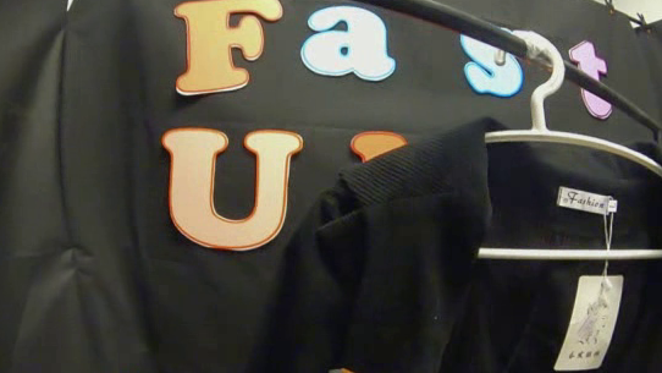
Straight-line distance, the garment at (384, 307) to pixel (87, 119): 36 inches.
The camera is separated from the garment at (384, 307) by 10 inches.
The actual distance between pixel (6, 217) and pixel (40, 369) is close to 16 inches.
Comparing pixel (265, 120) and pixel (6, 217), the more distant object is pixel (265, 120).
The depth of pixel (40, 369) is 24 inches.
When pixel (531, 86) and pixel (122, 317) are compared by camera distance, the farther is pixel (531, 86).
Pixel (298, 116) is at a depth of 35 inches.
